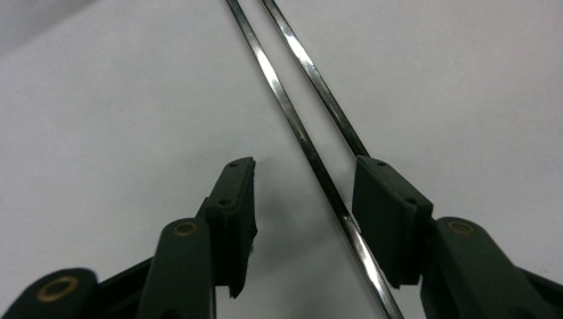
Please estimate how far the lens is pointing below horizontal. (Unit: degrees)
88

